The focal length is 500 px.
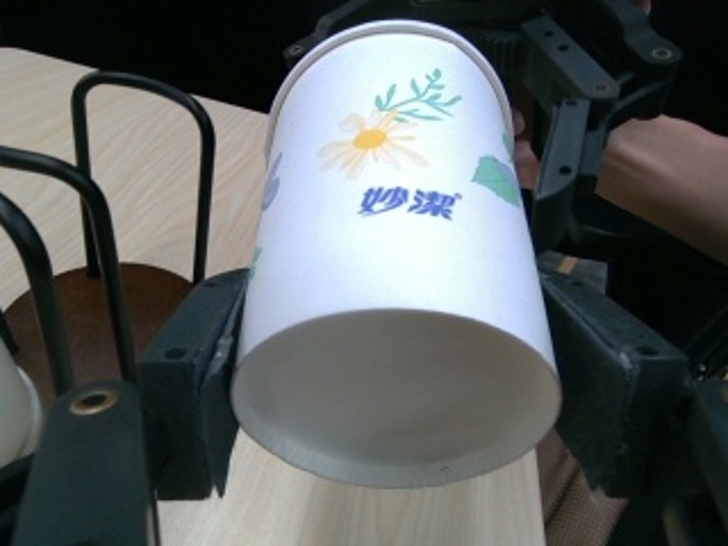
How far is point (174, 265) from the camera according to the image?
0.32 metres

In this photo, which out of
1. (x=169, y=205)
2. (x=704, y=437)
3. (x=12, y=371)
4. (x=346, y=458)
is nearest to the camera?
(x=704, y=437)

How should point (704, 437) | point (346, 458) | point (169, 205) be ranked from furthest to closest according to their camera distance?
point (169, 205) > point (346, 458) > point (704, 437)

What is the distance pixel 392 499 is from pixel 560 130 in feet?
0.57

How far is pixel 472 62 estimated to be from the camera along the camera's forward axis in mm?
99

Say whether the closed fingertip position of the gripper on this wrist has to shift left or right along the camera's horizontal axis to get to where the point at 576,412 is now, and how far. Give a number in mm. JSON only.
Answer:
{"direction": "right", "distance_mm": 29}

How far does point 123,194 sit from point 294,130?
1.055 ft

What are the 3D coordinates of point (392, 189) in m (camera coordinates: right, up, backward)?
(0.004, 0.012, -0.074)

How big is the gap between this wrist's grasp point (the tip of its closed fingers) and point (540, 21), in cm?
12.1

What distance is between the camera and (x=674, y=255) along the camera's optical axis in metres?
0.38

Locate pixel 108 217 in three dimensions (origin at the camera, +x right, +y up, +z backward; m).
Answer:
(-0.087, 0.019, -0.164)

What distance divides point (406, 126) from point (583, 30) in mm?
123

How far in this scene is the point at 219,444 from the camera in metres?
0.07

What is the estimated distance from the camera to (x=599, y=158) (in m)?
0.13

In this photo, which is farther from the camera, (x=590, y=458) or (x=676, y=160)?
(x=676, y=160)

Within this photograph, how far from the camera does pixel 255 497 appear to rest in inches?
8.32

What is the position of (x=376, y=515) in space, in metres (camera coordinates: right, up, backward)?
(0.005, -0.107, -0.217)

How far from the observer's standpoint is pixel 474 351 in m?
0.07

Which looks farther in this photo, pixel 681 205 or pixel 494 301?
pixel 681 205

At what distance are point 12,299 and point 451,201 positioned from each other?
28.4 centimetres

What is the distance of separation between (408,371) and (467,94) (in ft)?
0.17

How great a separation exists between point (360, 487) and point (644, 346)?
0.18 meters

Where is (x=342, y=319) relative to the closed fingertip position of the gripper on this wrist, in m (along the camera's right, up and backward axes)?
(-0.007, 0.002, 0.051)

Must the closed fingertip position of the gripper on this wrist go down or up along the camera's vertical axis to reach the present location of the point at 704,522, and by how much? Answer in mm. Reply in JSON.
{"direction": "down", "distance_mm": 23}

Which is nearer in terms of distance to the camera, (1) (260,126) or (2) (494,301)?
(2) (494,301)

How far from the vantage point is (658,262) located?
0.39 metres

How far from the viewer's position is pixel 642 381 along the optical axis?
0.215 feet
